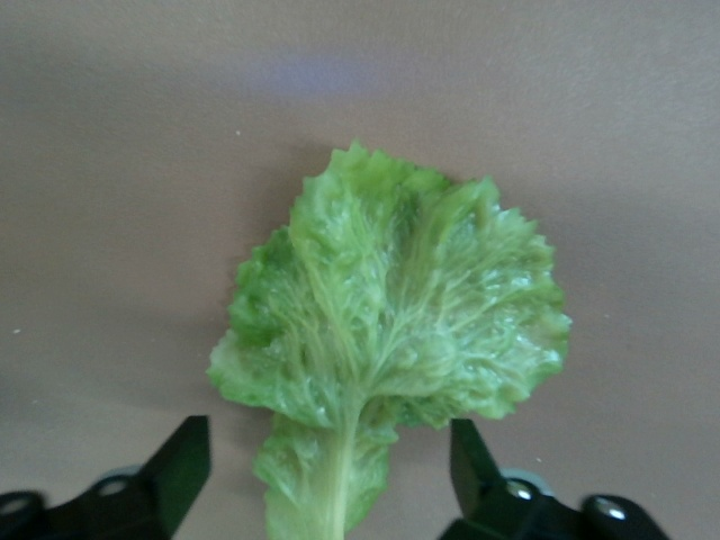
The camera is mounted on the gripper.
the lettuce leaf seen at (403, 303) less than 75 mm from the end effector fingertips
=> yes
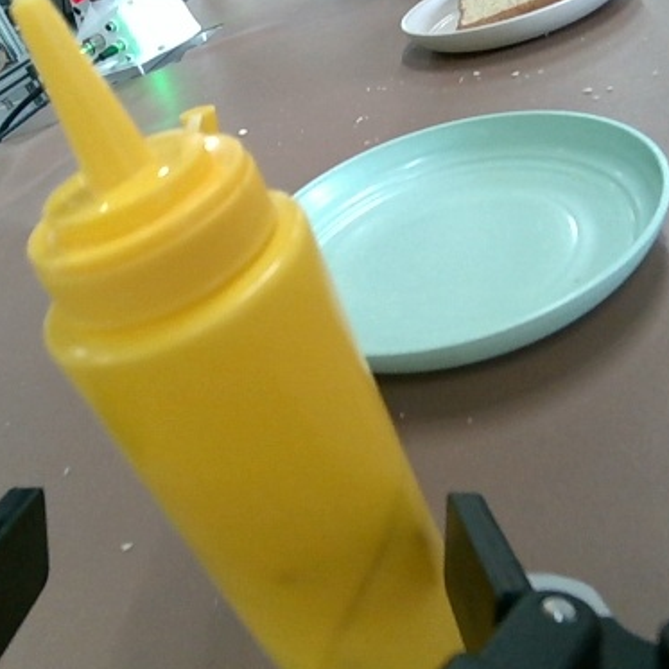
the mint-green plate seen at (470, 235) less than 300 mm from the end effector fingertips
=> yes
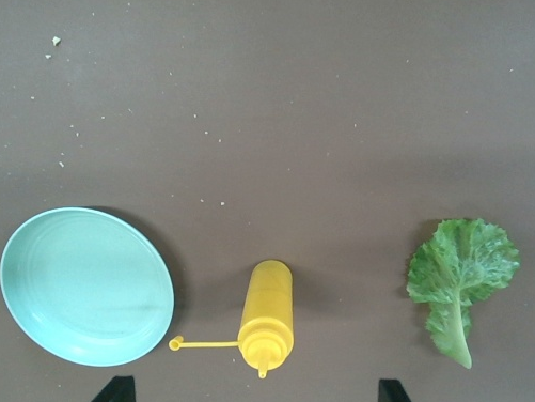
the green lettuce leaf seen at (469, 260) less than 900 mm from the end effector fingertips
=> yes
